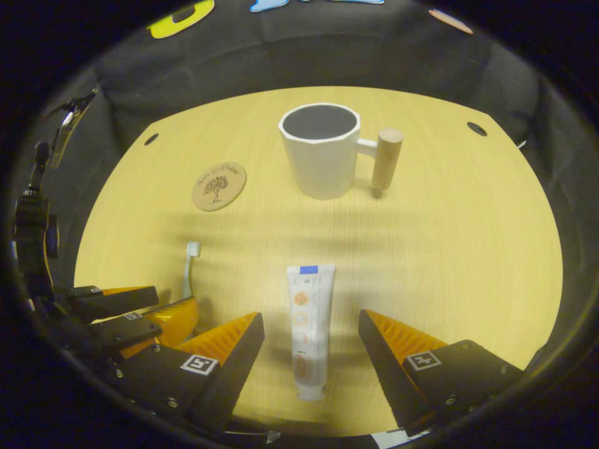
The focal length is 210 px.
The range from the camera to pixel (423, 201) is 21.8 cm.
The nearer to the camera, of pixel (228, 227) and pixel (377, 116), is pixel (228, 227).
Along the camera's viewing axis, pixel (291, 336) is 16.3 cm out.
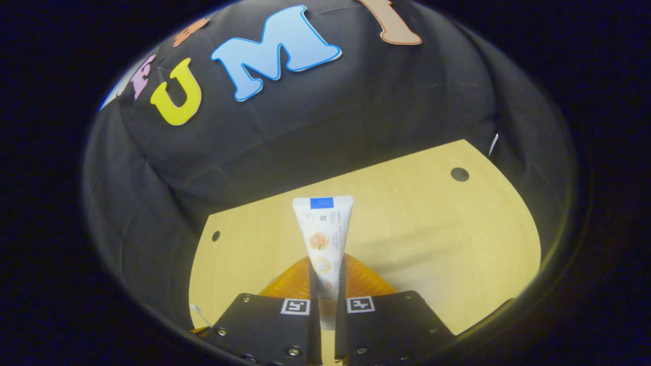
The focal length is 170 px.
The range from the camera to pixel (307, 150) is 51.1 cm.
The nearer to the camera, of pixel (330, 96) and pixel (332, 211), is pixel (332, 211).
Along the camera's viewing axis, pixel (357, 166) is 55.3 cm out.
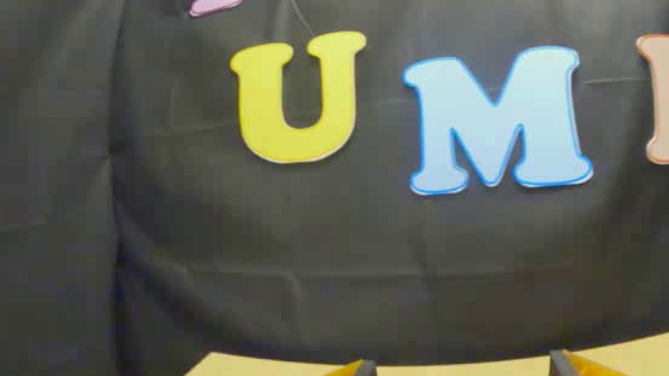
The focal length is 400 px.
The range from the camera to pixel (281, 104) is 93.6 cm.
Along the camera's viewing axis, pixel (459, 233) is 79.7 cm out.
